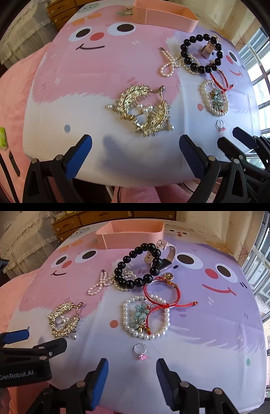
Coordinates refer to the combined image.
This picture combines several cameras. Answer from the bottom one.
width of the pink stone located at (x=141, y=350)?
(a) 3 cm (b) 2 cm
b
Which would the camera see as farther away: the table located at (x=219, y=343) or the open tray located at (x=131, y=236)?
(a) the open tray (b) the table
a
